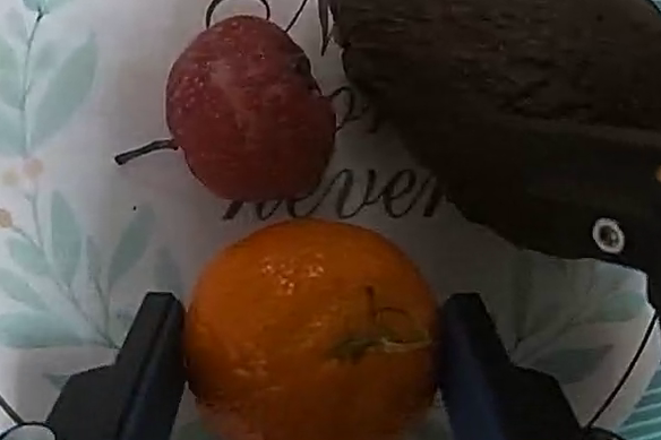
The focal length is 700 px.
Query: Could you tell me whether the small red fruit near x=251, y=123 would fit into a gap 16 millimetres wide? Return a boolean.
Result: false
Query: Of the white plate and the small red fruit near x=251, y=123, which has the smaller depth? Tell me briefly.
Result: The small red fruit is nearer the lens.
